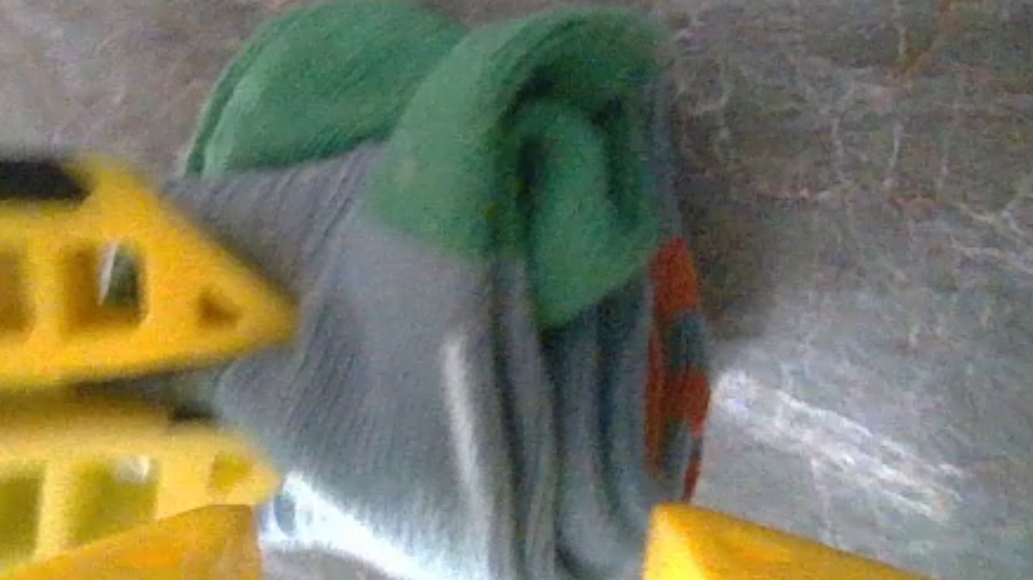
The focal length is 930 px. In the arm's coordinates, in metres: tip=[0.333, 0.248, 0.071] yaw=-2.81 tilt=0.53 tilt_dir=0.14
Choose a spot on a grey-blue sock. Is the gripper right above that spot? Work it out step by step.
Grey-blue sock: pixel (477, 317)
Going straight down, the gripper lands at: (464, 536)
Error right in the picture ≈ 0.000 m
Error up in the picture ≈ 0.023 m
Picture right, in the arm's axes = (cos(yaw), sin(yaw)) = (cos(-2.81), sin(-2.81)) = (-0.946, -0.326)
Picture up, in the arm's axes = (-sin(yaw), cos(yaw)) = (0.326, -0.946)
Move = error right × picture right + error up × picture up = 0.000 × (-0.946, -0.326) + 0.023 × (0.326, -0.946) = (0.007, -0.022) m
New position = tip + move = (0.333, 0.248) + (0.007, -0.022) = (0.340, 0.226) m
Length of the move = √(0.007² + (-0.022)²) = 0.023 m
Lined up (within 0.02 m)? 0.023 ≥ 0.02, so no
